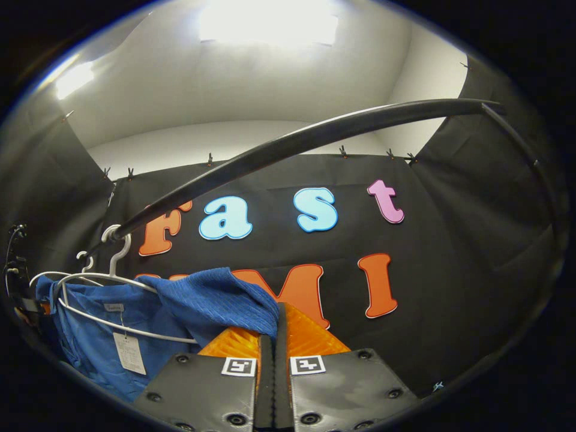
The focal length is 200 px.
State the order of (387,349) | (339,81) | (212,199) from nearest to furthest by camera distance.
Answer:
(387,349) → (212,199) → (339,81)

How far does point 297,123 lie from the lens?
1.644m

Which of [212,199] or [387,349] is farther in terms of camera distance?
[212,199]

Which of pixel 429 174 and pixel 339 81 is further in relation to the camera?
pixel 339 81

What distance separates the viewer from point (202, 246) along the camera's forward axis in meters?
0.651

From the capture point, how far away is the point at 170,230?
67.2 cm

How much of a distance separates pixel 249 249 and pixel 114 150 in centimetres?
209.1

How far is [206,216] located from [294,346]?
722 mm

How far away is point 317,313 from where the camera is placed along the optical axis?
548mm

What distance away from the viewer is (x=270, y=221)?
72.4cm

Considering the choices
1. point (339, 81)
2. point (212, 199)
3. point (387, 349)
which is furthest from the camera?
point (339, 81)

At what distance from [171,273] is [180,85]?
1.705 meters

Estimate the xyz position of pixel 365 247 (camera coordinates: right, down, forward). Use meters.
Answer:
(0.290, 0.131, 0.678)

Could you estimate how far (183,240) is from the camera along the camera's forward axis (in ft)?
2.151

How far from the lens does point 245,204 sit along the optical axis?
29.92 inches

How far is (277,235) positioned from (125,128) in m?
2.188

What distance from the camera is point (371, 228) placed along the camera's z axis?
72.3 cm

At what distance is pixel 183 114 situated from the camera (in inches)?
57.22

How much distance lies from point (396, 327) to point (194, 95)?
86.94 inches

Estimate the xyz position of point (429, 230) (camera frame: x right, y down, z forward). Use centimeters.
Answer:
(68.4, 7.3, 74.8)

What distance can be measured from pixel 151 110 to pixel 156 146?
50.2cm

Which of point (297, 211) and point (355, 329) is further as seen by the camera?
point (297, 211)

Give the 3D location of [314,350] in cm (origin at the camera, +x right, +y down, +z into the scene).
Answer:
(1.5, 7.5, 7.4)
